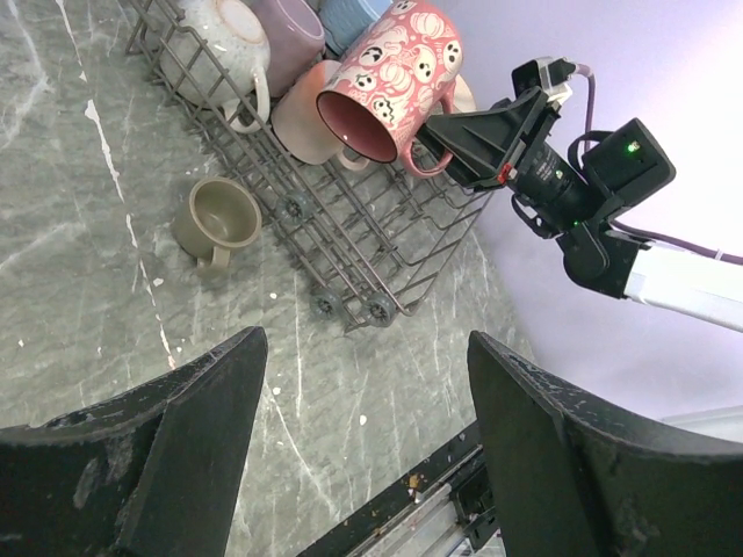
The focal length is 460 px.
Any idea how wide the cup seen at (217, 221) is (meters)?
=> About 0.075 m.
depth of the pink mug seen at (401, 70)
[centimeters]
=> 36.7 cm.
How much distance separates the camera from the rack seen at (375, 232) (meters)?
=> Somewhere near 0.602 m.
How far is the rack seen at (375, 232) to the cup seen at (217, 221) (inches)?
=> Just about 9.1 in.
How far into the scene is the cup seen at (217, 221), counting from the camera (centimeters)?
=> It's roughly 42.8 cm from the lens.
